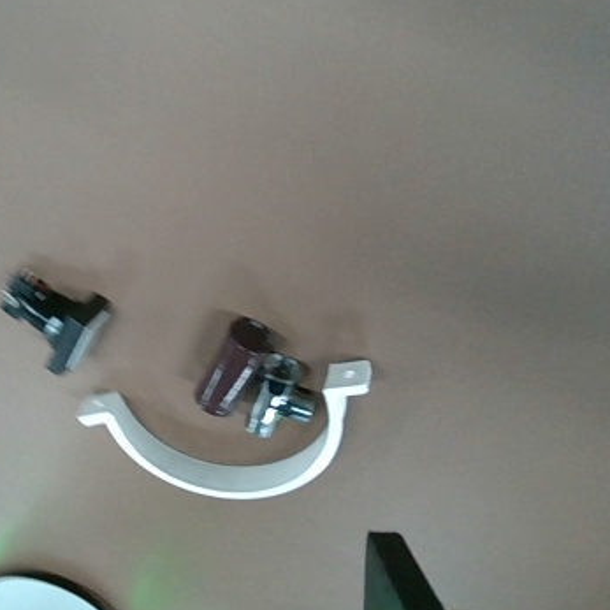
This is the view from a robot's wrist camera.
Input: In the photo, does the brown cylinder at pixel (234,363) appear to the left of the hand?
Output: No
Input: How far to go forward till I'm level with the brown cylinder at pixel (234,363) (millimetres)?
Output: Roughly 243 mm
